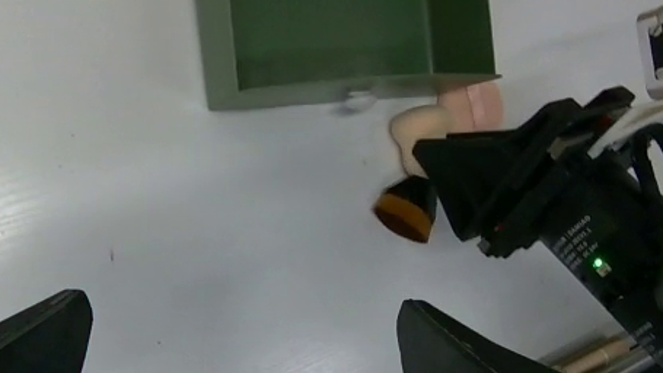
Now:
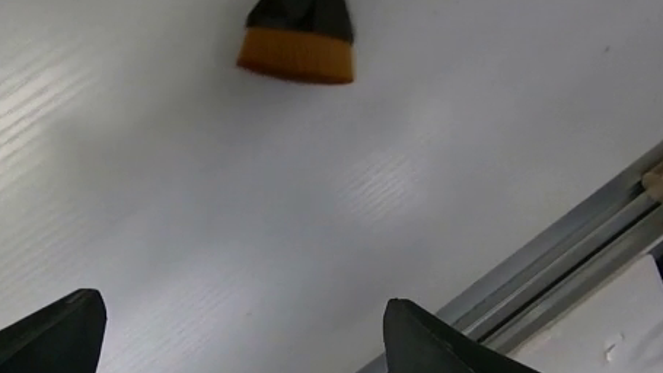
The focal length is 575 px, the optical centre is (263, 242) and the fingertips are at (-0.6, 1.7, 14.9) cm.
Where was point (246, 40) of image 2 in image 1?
[383, 199]
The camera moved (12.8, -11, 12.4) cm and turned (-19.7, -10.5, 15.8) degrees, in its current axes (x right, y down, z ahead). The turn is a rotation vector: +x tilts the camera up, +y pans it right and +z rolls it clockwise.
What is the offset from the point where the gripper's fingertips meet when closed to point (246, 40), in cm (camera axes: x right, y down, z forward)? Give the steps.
In image 1: (383, 199)
Lens distortion: small
Without the rotation = (383, 199) rotated by (19.7, 10.5, -15.8) degrees = (468, -75)
Parallax in x = 468 - 246 = 222 px
Pixels from centre = 468 - 263 = 205 px
Depth = (focal length · move right - pixels from centre · move ahead) / parallax = (575 · 12.8 - 205 · 12.4) / 222 = (7360 - 2542) / 222 = 4818 / 222 = 21.7 cm
Right of the camera = (x - centre x) · depth / focal length = (246 - 263) · 21.7 / 575 = -0.6 cm
Down from the camera = (y - centre y) · depth / focal length = (40 - 242) · 21.7 / 575 = -7.6 cm
From the fingertips = (right, down, depth) - fingertips = (-0.6, -7.6, 21.7) - (-0.6, 1.7, 14.9) = (0.0, -9.3, 6.8) cm
If I closed now, would that point be between the fingertips? no
